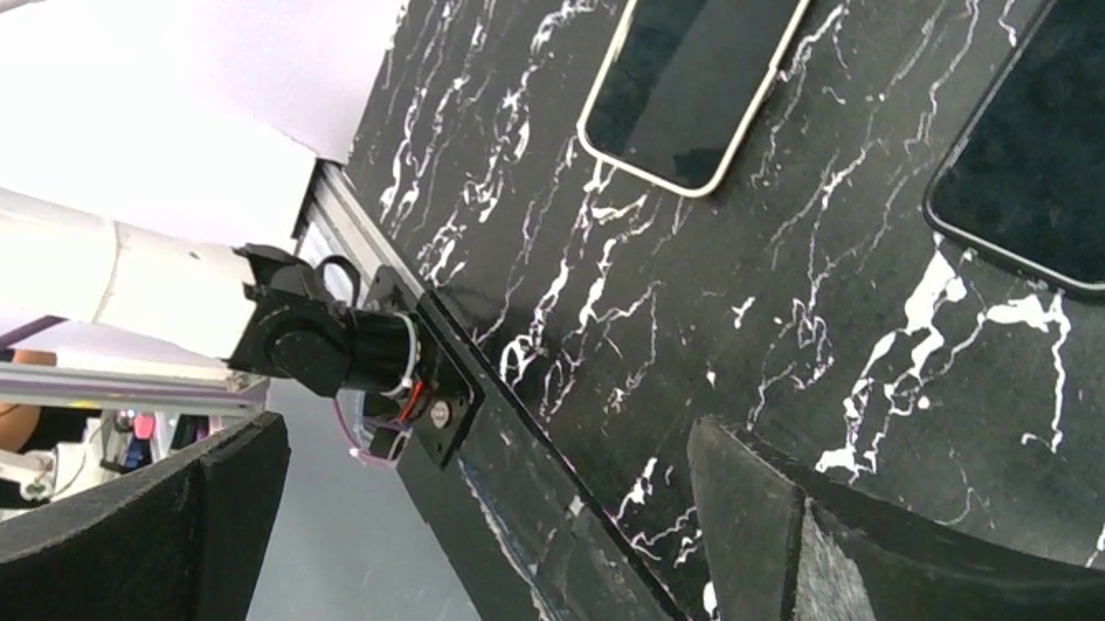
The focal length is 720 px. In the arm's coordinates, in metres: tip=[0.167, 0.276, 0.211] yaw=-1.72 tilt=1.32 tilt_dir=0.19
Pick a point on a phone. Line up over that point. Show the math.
Phone: at (1079, 179)
Going straight down, the gripper lands at: (916, 475)
Gap right in the image ≈ 0.072 m
Gap up in the image ≈ 0.087 m
Image right, in the arm's axes = (cos(yaw), sin(yaw)) = (cos(-1.72), sin(-1.72)) = (-0.149, -0.989)
Image up, in the arm's axes = (-sin(yaw), cos(yaw)) = (0.989, -0.149)
Move = gap right × image right + gap up × image up = 0.072 × (-0.149, -0.989) + 0.087 × (0.989, -0.149) = (0.075, -0.084) m
Target = tip + move = (0.167, 0.276) + (0.075, -0.084) = (0.242, 0.192) m
Length of the move = √(0.075² + (-0.084)²) = 0.113 m
Lined up before moving (within 0.02 m)? 0.113 ≥ 0.02, so no
